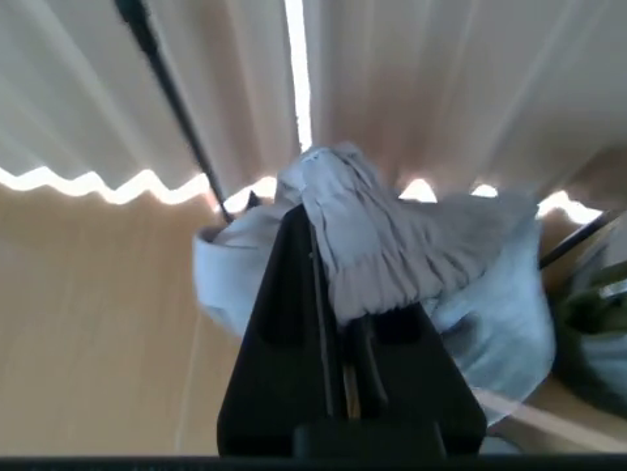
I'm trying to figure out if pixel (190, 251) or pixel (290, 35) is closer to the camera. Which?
Pixel (290, 35).

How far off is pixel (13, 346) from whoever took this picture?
116.6 centimetres.

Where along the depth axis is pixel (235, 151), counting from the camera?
111.2 centimetres.

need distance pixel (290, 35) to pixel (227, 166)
47.2 centimetres.

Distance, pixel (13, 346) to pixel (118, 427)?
40.5 centimetres.

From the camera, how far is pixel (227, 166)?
115.3 centimetres.

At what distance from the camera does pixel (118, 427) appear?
107.0 centimetres.

